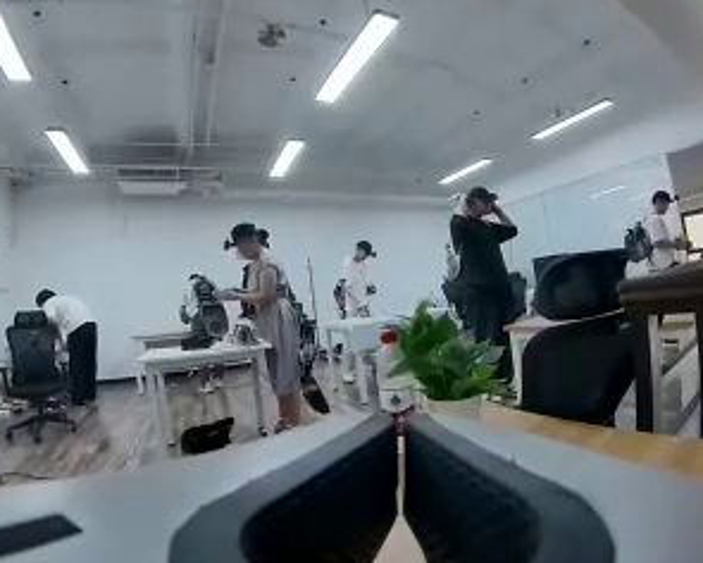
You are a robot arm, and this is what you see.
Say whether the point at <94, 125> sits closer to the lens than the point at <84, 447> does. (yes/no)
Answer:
No.
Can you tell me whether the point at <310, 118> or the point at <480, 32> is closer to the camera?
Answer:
Looks like the point at <480, 32>.
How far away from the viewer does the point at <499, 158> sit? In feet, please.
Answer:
The camera is 21.2 ft from the point at <499, 158>.
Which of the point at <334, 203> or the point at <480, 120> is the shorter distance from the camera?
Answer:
Looks like the point at <480, 120>.
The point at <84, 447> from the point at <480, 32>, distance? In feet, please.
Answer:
I'd say 19.0 ft.
